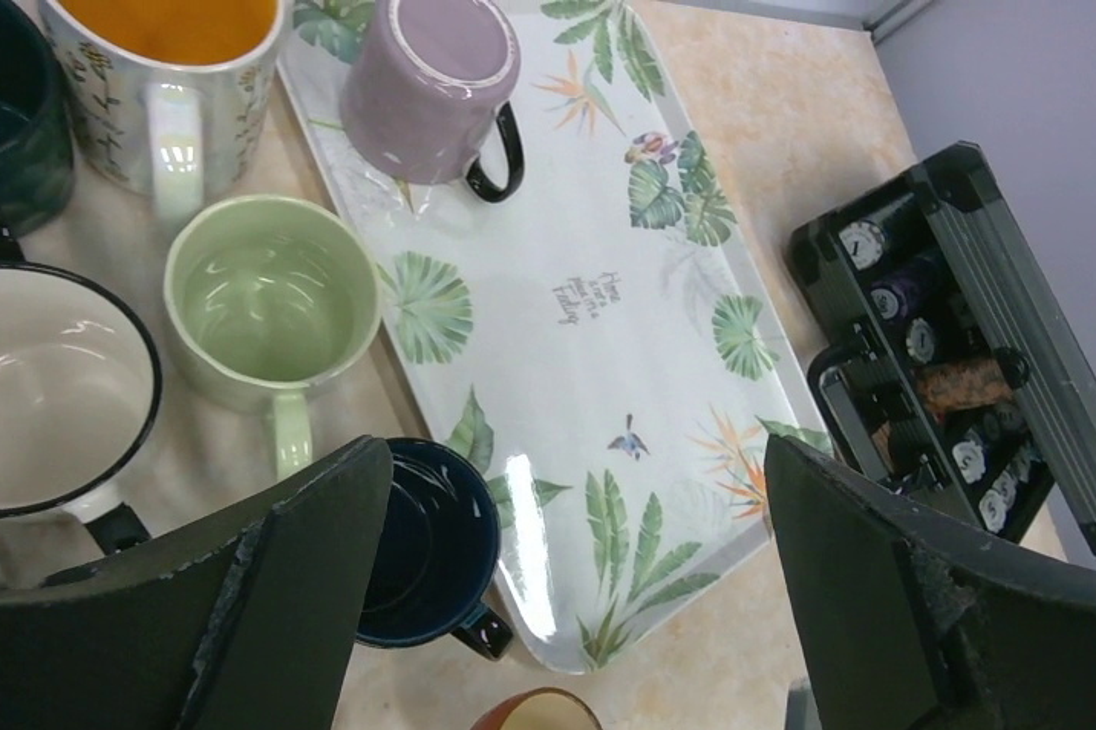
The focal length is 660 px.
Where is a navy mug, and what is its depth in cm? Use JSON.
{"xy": [441, 536], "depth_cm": 32.1}
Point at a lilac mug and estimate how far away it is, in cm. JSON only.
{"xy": [437, 69], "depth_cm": 34.6}
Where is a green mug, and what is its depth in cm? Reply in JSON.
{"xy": [270, 276], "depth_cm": 34.9}
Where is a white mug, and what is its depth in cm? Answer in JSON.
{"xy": [166, 115], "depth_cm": 25.8}
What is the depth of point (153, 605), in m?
0.066
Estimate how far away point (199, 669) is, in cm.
7.5
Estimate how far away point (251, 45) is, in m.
0.295
